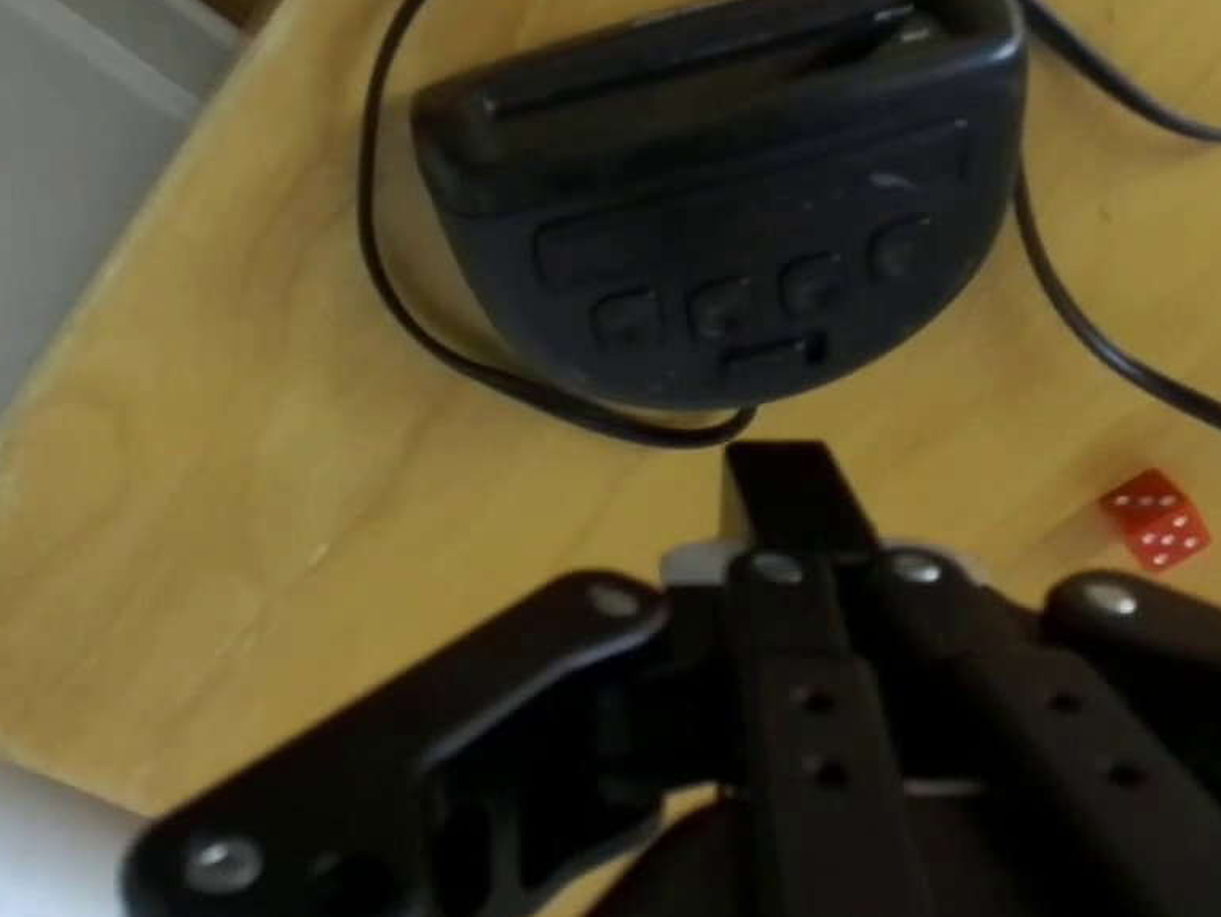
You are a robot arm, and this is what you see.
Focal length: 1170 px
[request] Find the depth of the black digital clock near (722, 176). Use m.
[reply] It's roughly 0.181 m from the lens.
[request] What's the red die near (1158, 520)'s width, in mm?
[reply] Somewhere near 18 mm.
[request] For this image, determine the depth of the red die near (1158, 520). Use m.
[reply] Approximately 0.258 m.
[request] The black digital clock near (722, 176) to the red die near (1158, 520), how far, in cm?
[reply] I'd say 14.5 cm.
